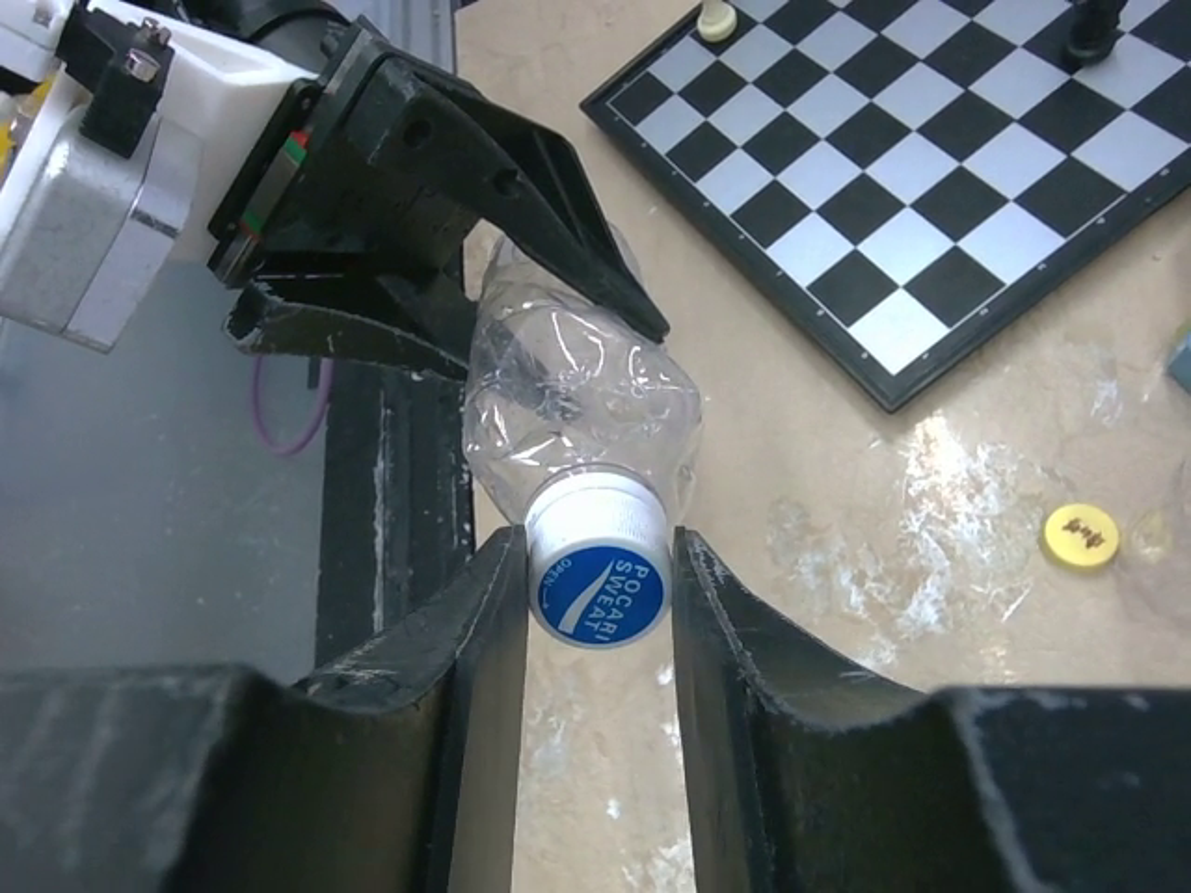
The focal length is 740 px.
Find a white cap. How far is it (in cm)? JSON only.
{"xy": [598, 529], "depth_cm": 13.9}
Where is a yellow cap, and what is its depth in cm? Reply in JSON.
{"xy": [1082, 538], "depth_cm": 32.2}
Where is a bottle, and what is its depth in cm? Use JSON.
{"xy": [581, 410], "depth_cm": 18.2}
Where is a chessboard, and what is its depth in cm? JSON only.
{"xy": [899, 162], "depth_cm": 40.4}
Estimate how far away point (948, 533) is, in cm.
35.3
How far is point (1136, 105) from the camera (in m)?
0.368
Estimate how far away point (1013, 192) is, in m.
0.375
